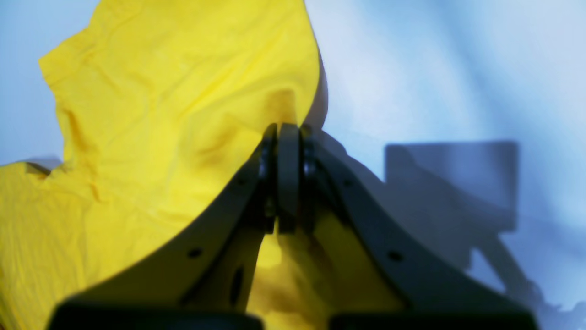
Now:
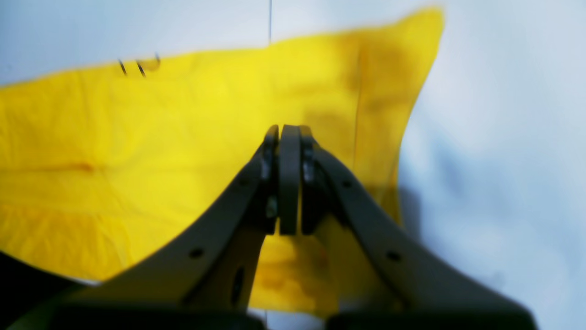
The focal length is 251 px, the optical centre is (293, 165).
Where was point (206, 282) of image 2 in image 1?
on the gripper
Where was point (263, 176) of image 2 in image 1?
on the gripper
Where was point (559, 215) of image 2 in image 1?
out of view
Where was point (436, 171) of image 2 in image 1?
out of view
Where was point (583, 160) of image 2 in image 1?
out of view
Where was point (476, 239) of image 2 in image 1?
out of view
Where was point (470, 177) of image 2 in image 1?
out of view
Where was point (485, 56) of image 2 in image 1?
out of view
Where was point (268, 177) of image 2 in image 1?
on the gripper
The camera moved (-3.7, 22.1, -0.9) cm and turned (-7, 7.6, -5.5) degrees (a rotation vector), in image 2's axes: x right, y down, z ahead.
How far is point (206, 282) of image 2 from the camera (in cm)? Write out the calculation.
Same point in image 1: it moves with the camera, so can't triangulate
Depth by eye ~ 5.2 cm
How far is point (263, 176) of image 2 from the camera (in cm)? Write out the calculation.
Same point in image 1: it moves with the camera, so can't triangulate
Depth by eye ~ 8.8 cm
